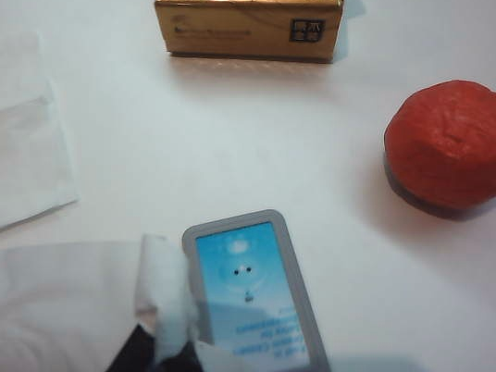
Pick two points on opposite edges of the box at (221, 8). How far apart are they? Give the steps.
Physical span: about 13.2 cm
Edges: (156, 10), (342, 6)
Span in pixels = sqrt((342 - 156)^2 + (10 - 6)^2) = 186 px
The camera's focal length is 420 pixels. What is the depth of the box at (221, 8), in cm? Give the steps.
Depth = focal length * physical span / span in pixels = 420 * 13.2 / 186 = 29.8 cm
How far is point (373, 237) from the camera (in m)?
0.26
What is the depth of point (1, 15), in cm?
40.2
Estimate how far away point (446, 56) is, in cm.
32.5
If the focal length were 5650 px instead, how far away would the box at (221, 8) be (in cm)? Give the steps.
Depth = focal length * physical span / span in pixels = 5650 * 13.2 / 186 = 401.0 cm
